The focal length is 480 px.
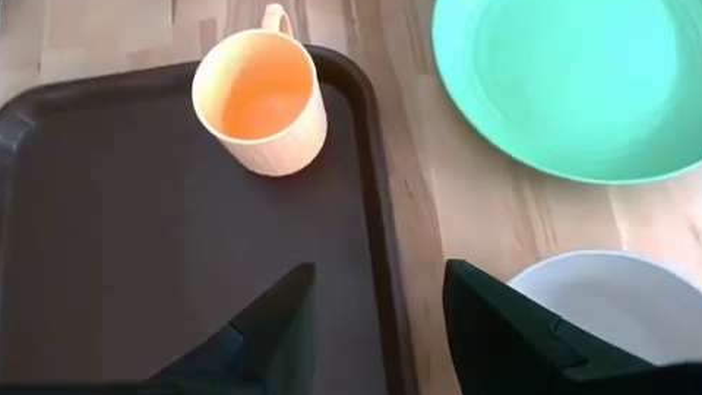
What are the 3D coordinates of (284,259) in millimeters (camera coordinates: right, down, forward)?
(-54, 50, 380)

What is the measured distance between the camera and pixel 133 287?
0.383 m

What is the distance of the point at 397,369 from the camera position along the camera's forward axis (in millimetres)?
343

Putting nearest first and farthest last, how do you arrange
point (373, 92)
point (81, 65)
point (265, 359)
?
point (265, 359)
point (373, 92)
point (81, 65)

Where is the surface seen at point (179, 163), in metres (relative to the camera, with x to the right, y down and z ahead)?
(-0.151, -0.030, 0.411)

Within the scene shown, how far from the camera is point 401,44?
1.411 ft

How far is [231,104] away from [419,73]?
166 millimetres

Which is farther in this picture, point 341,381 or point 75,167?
point 75,167

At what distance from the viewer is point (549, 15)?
0.425m

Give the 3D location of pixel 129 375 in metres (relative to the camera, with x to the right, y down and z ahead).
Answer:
(-0.174, 0.140, 0.363)

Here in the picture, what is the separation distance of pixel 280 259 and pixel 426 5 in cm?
26.8

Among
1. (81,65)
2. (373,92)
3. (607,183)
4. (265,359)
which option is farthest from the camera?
(81,65)

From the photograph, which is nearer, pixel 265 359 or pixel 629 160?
pixel 265 359

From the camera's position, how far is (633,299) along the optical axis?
33.3 cm

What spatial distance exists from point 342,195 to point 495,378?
1.039ft

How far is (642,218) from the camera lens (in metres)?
0.372

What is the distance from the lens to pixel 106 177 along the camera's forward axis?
41.2cm

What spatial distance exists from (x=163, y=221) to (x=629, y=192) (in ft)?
1.249

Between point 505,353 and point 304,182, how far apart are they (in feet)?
1.085

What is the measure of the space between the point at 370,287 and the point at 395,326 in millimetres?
37

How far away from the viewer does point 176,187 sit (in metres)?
0.405

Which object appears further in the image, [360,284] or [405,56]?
[405,56]

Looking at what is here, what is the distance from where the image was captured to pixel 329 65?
41.0cm
